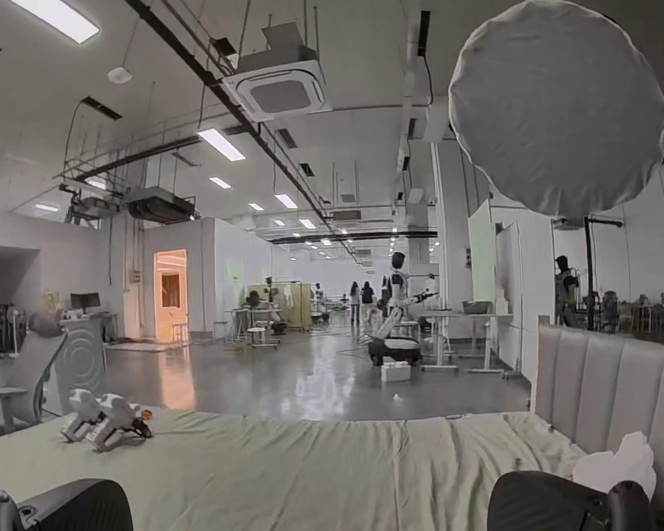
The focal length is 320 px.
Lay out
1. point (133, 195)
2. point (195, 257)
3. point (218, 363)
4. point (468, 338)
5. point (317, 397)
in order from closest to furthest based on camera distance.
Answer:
point (317, 397) → point (218, 363) → point (468, 338) → point (133, 195) → point (195, 257)

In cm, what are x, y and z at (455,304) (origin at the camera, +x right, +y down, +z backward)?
(219.3, 63.7, -544.0)

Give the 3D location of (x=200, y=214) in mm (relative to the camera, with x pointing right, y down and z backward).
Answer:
(-3312, -1381, -7815)

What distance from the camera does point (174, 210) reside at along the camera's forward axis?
22.935 ft

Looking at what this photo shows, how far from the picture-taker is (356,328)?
691.8 cm

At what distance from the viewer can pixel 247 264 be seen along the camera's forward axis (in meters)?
7.901

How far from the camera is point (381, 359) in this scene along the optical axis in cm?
407.8

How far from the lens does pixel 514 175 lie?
3.714 ft

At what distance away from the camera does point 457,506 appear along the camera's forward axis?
1.760 ft

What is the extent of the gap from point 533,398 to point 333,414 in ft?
5.991

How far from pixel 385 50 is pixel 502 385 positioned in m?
5.303

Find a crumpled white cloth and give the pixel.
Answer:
[619, 465]

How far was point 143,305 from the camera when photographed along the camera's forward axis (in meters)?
7.081

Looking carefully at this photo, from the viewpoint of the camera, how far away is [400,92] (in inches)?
231.21

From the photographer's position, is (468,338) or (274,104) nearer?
(274,104)

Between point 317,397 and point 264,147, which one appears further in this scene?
point 264,147

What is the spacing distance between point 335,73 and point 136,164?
512.8 centimetres

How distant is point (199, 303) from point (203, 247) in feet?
4.390
